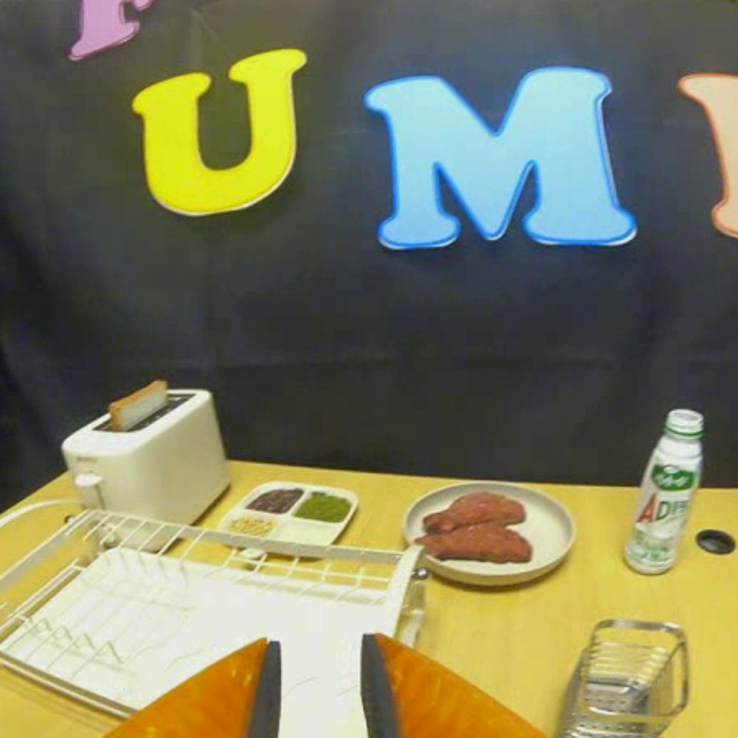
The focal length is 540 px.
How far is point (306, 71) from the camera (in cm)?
64.5
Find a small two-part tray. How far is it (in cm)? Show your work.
Pixel: (298, 513)
Endpoints: (224, 515), (355, 512)
Size in pixels = sqrt((355 - 224)^2 + (515 - 512)^2) = 131 px
Physical size: about 17.3 cm
Depth = focal length * physical size / size in pixels = 540 * 17.3 / 131 = 71.3 cm
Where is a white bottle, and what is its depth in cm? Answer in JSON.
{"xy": [671, 480], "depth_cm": 45.0}
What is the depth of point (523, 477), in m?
0.766
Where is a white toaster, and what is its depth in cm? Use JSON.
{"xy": [152, 469], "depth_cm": 61.4}
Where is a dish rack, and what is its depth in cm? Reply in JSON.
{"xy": [137, 595], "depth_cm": 53.9}
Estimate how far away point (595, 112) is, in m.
0.533
